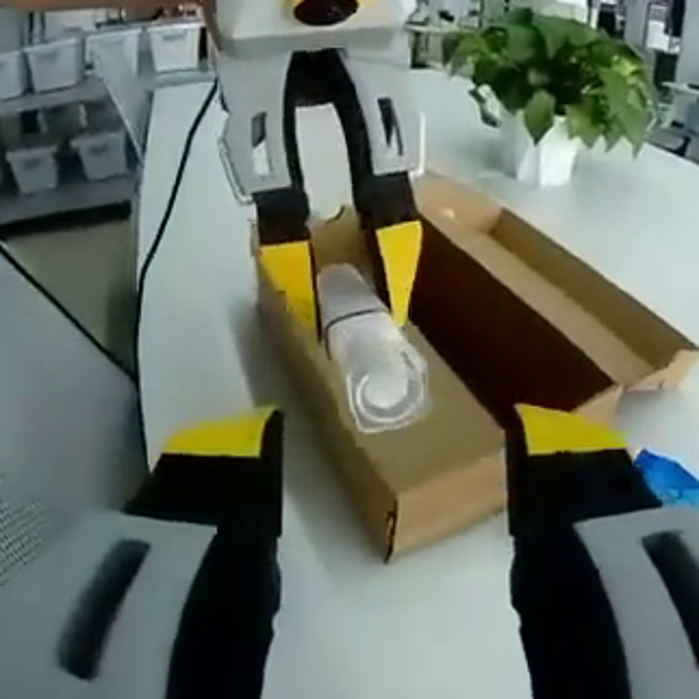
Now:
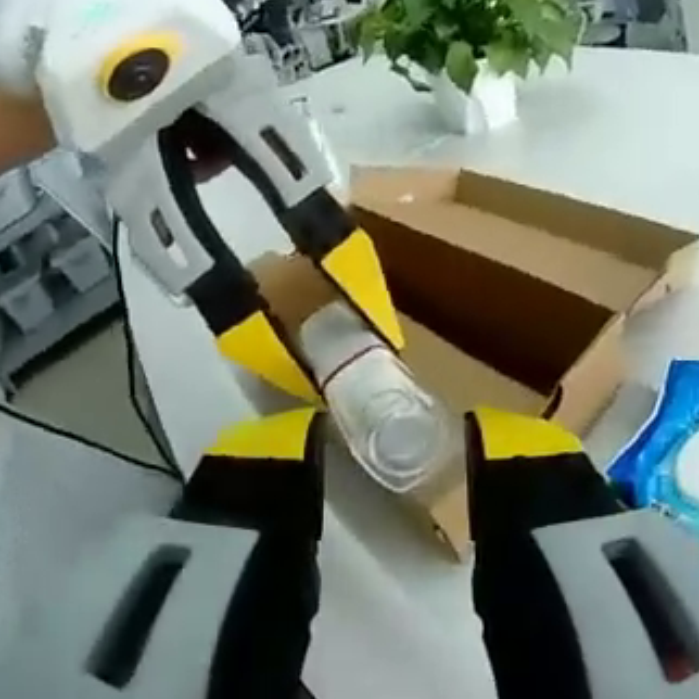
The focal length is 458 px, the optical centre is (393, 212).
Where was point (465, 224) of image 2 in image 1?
[495, 256]
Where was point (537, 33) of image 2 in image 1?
[617, 113]
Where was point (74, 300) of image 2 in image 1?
[80, 185]
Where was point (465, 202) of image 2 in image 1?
[498, 239]
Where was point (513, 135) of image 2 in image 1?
[559, 196]
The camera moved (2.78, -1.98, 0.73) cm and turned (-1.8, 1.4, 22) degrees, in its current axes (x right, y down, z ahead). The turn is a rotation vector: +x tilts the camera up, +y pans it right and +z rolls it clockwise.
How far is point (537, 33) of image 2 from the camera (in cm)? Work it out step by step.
Match in image 1: (617, 113)
Lens distortion: too large to triangulate
Estimated depth ≈ 62.8 cm
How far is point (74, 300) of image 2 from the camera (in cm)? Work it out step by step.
Match in image 1: (80, 185)
Lens distortion: too large to triangulate
Estimated depth ≈ 206.4 cm
